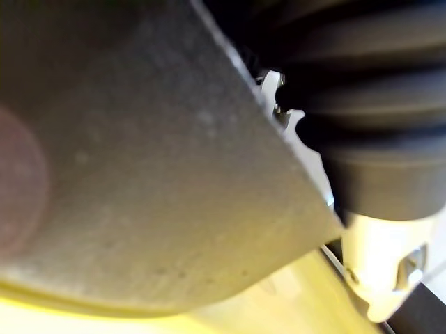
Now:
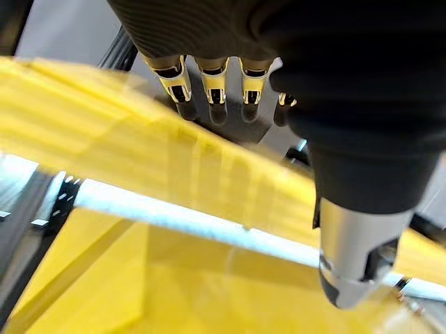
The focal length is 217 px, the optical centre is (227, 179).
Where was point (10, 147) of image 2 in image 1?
out of view
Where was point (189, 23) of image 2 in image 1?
moved
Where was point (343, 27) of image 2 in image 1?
on the gripper
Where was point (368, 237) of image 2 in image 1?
moved
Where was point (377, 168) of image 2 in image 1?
on the gripper
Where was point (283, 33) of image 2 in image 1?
on the gripper
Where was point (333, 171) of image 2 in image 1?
on the gripper
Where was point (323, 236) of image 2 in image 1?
on the gripper
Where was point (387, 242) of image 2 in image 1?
on the gripper
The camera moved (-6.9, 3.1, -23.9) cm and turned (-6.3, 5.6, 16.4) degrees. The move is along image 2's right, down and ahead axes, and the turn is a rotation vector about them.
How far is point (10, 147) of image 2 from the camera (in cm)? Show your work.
Same point in image 1: out of view, so can't triangulate
Depth ≈ 13.1 cm
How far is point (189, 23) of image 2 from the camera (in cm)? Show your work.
Same point in image 1: it moved, so can't triangulate
Depth ≈ 7.0 cm
